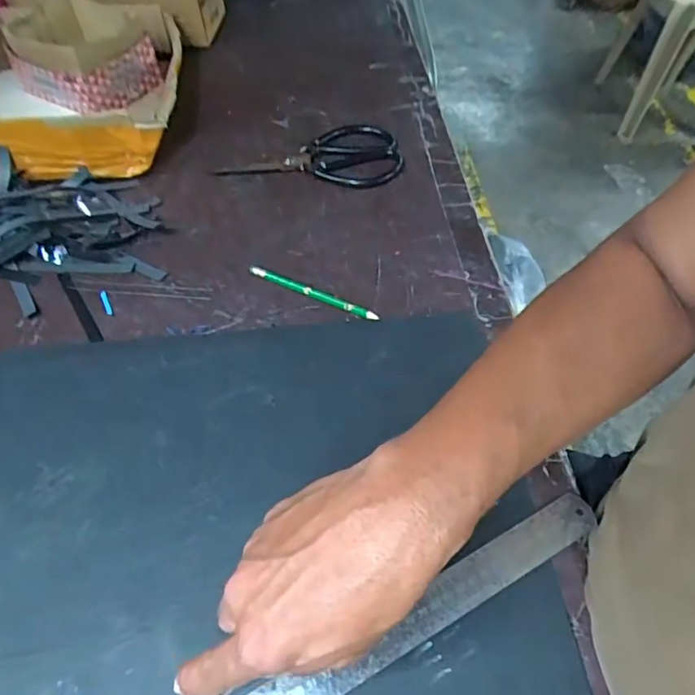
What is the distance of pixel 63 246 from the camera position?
551mm

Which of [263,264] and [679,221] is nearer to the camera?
[679,221]

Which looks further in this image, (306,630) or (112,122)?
(112,122)

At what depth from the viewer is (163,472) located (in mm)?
404

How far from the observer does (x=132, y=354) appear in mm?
473

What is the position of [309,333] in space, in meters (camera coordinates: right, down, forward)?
(-0.034, -0.013, 0.489)

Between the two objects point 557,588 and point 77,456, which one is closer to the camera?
point 557,588

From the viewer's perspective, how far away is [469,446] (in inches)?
10.09

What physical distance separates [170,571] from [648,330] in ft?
1.10

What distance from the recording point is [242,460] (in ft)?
1.36

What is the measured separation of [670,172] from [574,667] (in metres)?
2.09

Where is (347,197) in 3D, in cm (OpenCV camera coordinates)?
(0.0, -16.9, 60.5)

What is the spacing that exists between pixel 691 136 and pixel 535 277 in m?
1.28

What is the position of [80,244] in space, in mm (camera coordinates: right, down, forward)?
(-276, -107, 559)

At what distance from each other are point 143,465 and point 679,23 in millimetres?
2218

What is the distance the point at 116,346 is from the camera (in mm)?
476

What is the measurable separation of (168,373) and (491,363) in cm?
28.0

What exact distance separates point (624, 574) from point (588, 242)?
1.62 m

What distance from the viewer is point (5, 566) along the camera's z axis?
0.37m

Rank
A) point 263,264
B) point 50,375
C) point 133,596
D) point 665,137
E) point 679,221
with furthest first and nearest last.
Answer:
point 665,137
point 263,264
point 50,375
point 133,596
point 679,221

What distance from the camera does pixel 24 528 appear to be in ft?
1.25

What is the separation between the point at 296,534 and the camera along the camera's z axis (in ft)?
0.83

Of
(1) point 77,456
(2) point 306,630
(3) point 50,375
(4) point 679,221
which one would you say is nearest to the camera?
(2) point 306,630
